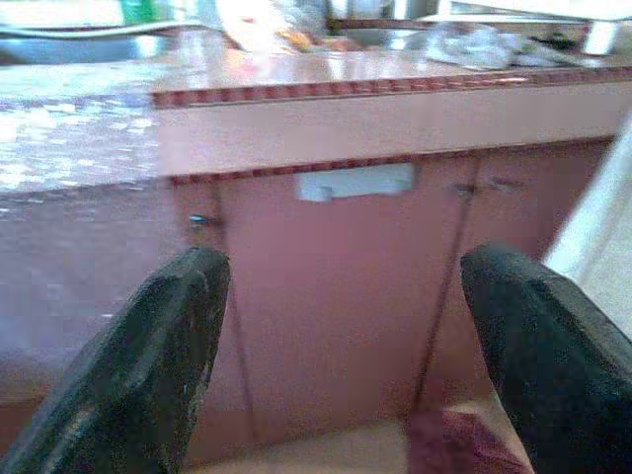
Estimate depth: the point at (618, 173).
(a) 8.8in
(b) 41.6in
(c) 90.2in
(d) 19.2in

(d) 19.2in

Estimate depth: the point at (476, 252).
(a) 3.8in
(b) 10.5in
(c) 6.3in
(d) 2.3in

(a) 3.8in

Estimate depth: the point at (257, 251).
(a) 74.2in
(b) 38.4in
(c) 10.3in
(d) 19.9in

(d) 19.9in

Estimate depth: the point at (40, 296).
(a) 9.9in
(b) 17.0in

(b) 17.0in

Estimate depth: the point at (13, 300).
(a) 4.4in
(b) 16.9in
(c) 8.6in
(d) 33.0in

(b) 16.9in

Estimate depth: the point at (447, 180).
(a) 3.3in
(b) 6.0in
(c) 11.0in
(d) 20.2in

(d) 20.2in

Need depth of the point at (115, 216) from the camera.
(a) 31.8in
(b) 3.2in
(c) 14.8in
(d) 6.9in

(c) 14.8in

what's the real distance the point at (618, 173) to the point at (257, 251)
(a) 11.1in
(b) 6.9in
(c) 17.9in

(c) 17.9in

